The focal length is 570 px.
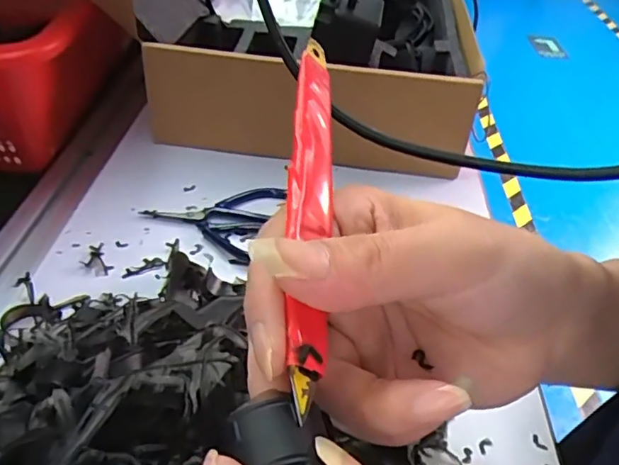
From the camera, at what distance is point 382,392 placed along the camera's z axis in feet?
0.474

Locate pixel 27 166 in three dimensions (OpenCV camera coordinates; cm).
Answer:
(-21.8, -5.1, 43.8)

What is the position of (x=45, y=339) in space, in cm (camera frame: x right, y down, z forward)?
(-13.8, 5.6, 29.6)

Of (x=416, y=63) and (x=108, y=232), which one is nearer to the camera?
(x=108, y=232)

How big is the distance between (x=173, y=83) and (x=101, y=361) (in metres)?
0.267

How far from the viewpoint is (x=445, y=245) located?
0.144 meters

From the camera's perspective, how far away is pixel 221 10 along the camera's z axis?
1.817ft

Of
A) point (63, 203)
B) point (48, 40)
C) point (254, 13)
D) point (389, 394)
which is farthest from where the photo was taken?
point (254, 13)

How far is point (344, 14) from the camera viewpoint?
41.9cm

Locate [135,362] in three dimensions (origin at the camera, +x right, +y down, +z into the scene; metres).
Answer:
(-0.080, 0.060, 0.261)

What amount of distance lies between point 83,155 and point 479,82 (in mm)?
319

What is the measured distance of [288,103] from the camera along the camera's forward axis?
0.457m

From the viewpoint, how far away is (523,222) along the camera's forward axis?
1.707m

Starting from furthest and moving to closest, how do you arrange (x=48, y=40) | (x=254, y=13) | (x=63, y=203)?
(x=254, y=13) → (x=63, y=203) → (x=48, y=40)

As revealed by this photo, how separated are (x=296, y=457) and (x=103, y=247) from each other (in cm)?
28.4

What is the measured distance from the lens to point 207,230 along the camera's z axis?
38.4 centimetres

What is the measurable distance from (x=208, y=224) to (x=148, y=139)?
139 mm

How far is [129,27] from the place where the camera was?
0.417 meters

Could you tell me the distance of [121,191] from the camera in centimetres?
41.1

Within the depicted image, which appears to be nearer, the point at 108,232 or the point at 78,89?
the point at 108,232

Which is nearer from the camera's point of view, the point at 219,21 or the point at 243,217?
the point at 243,217

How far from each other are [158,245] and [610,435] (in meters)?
0.276

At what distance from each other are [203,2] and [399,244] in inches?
16.95
